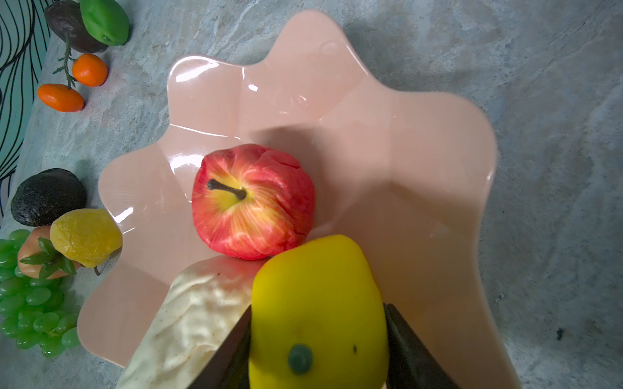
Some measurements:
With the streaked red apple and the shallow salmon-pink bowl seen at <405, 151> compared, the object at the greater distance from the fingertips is the shallow salmon-pink bowl.
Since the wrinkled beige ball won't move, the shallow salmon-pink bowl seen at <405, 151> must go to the left in the image to meet it.
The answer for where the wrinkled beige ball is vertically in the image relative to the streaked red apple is down.
